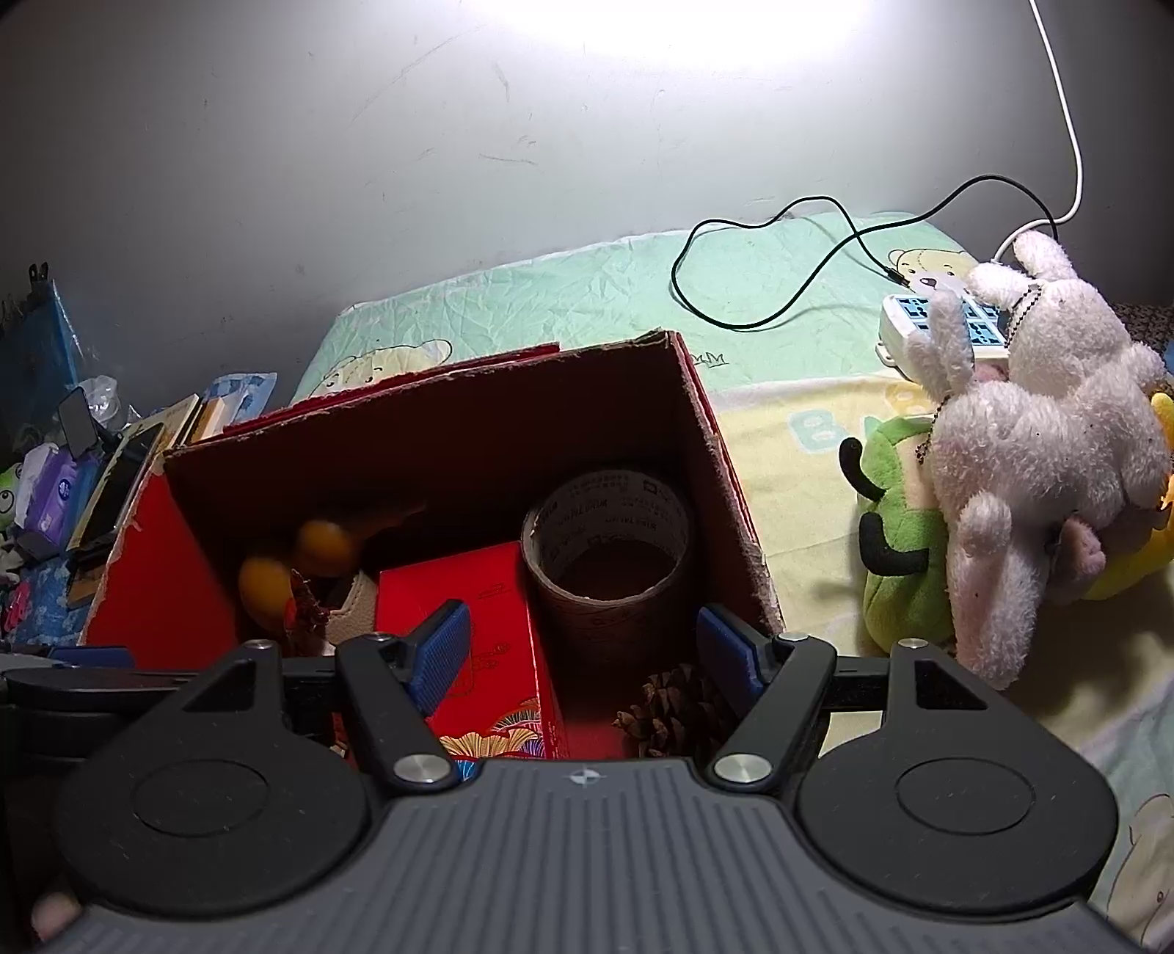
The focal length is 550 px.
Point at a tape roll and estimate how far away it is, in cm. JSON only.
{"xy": [601, 508], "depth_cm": 28.6}
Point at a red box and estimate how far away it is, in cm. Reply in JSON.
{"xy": [499, 707], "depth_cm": 20.7}
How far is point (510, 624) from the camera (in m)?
0.231
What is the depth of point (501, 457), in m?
0.261
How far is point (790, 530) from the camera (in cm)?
29.2
